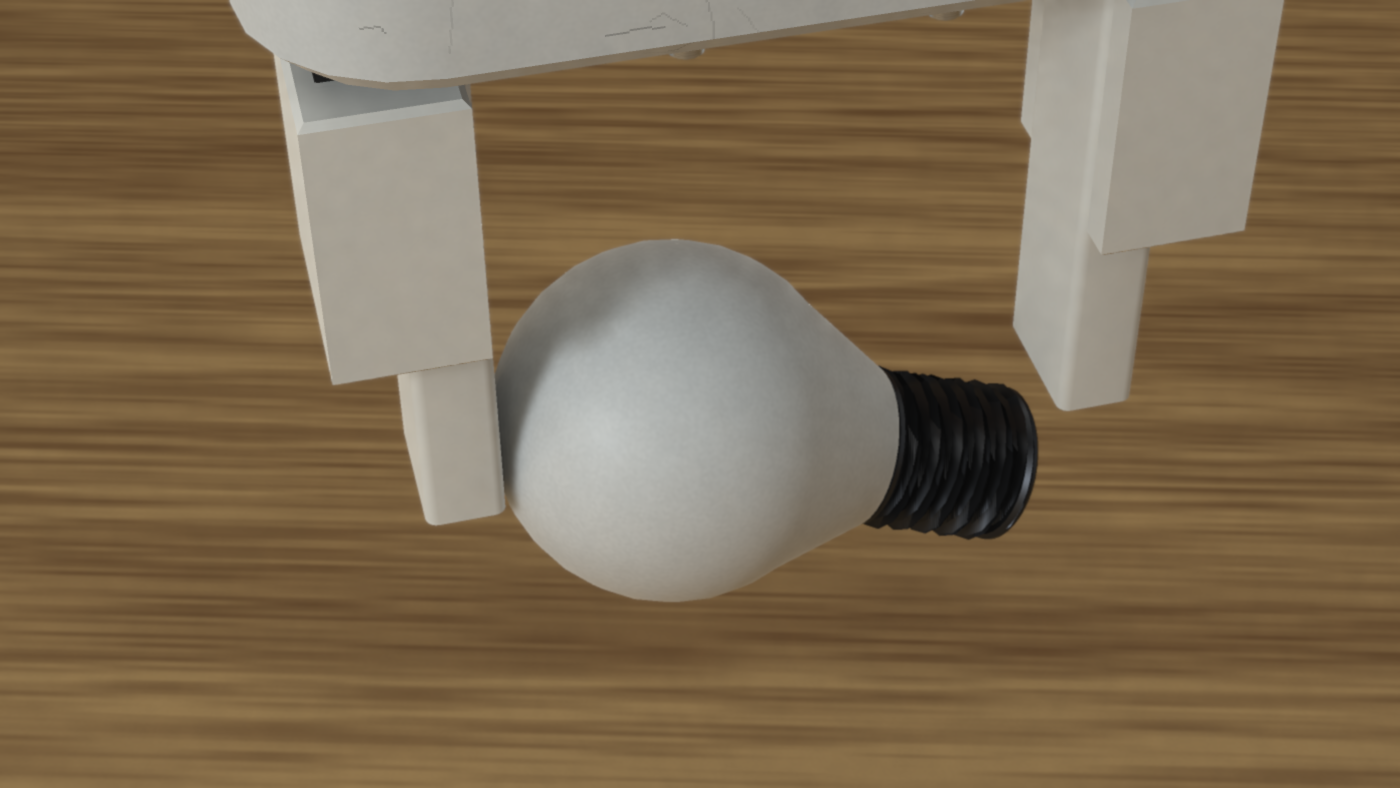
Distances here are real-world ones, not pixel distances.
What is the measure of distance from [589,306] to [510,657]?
0.142 meters

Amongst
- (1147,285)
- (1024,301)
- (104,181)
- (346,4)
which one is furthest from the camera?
(104,181)

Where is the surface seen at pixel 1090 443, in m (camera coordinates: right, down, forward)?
(0.086, 0.011, 0.552)

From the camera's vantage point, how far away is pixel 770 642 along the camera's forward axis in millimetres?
491

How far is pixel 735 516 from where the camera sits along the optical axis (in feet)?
1.175

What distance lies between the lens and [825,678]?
481mm

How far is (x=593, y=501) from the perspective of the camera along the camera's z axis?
357mm

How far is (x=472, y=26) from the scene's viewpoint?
0.295 meters

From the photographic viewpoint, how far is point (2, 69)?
71.5 cm

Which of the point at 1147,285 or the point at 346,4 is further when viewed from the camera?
the point at 1147,285

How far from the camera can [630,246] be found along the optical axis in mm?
374

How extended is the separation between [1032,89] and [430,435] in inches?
4.08

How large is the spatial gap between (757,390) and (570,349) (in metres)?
0.028

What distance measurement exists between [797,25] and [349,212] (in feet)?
0.204

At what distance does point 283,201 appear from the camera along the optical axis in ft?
2.124

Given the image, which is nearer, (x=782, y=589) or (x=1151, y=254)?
(x=782, y=589)

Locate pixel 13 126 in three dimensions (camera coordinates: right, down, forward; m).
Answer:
(-0.188, -0.073, 0.684)
